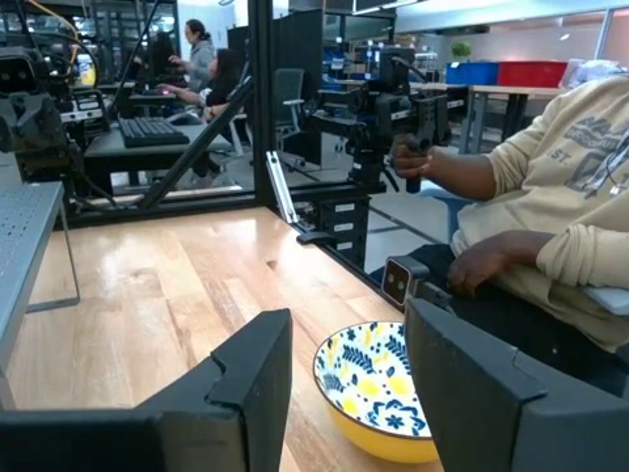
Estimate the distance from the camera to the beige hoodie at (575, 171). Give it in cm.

It's about 62.2 centimetres away.

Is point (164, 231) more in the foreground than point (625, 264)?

No.

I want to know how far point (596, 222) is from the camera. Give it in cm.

It's 56.0 centimetres away.

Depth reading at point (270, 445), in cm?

Approximately 7.7 centimetres.

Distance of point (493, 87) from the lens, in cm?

303.6 centimetres from the camera.

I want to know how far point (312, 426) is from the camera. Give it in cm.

Maybe 31.0 centimetres.

